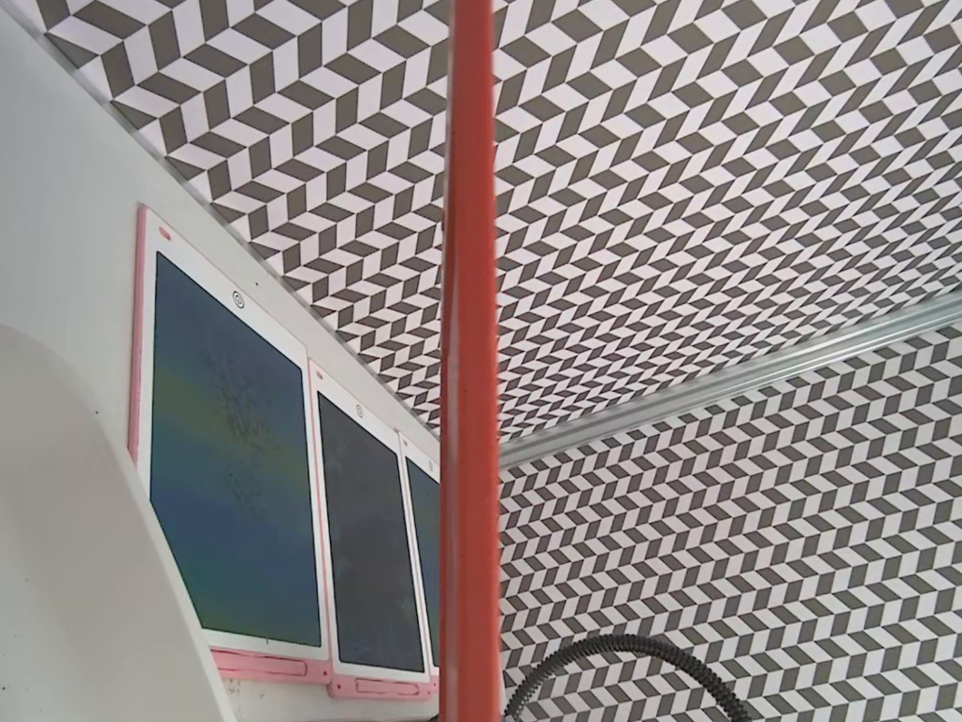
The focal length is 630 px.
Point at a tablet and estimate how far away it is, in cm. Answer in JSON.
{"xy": [220, 392], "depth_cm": 48.8}
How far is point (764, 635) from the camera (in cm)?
83.6
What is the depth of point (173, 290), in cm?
45.6
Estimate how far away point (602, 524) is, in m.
0.95
